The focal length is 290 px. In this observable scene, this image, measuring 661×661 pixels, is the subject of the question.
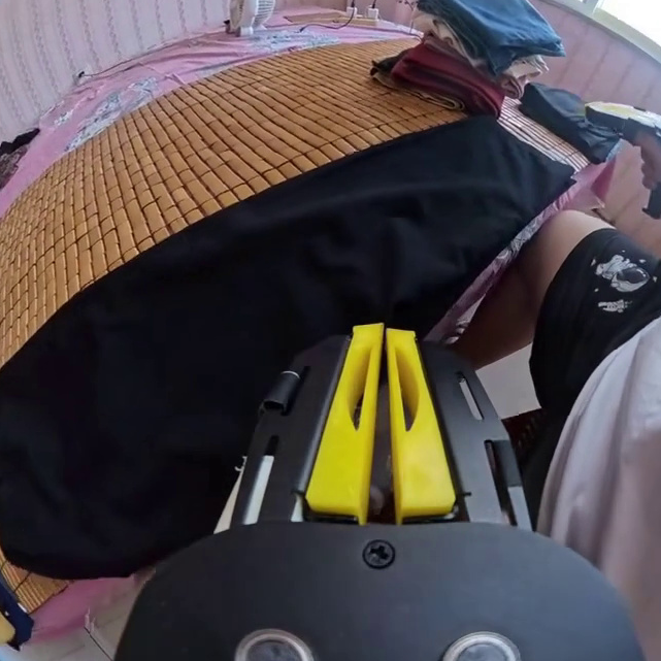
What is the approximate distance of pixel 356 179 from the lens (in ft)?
1.207

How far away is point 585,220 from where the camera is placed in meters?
0.303

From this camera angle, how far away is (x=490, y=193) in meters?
0.353

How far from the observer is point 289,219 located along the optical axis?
330 mm

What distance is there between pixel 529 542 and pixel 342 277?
283 mm

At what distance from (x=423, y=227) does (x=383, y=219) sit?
0.167 feet

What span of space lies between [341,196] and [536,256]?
0.994 feet

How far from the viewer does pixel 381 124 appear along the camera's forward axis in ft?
1.487

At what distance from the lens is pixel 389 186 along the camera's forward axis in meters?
0.358

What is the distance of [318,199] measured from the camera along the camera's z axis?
0.351m

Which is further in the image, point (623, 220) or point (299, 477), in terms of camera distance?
point (623, 220)

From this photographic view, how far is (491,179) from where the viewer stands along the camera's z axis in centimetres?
37.1

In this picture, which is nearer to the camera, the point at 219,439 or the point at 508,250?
the point at 219,439

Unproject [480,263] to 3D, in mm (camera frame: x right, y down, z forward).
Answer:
(184, -85, 322)

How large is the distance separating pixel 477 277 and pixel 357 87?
556mm

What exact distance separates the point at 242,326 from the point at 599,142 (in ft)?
3.029

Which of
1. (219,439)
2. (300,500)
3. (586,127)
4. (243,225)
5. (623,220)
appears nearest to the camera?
(300,500)

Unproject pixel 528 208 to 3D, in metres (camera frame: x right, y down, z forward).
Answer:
(0.293, -0.188, 0.347)

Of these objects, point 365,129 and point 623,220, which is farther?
point 623,220

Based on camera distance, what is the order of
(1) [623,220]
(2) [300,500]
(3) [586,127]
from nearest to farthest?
1. (2) [300,500]
2. (3) [586,127]
3. (1) [623,220]

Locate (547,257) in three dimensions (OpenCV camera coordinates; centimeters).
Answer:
(30.5, -10.7, 32.9)

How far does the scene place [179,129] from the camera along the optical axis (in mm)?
485

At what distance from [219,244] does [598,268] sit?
0.446 m
